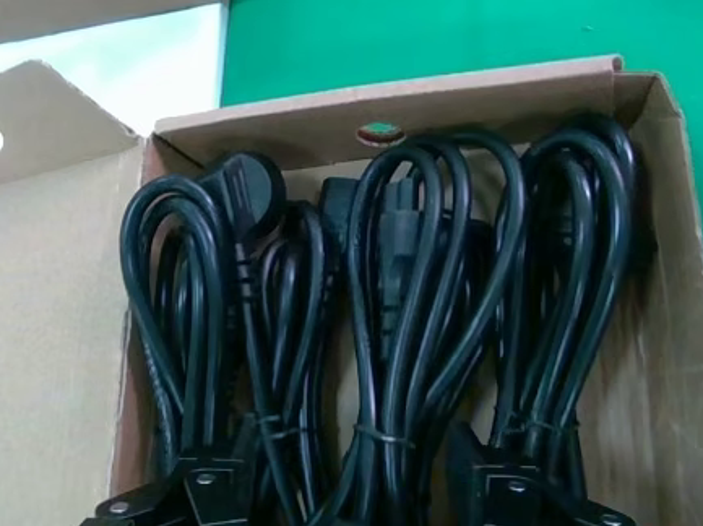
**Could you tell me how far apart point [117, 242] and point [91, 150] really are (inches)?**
1.7

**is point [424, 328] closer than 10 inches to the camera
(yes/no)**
Yes.

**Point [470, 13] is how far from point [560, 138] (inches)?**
3.6

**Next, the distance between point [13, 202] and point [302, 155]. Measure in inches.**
5.4

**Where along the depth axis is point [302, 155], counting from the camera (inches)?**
10.2

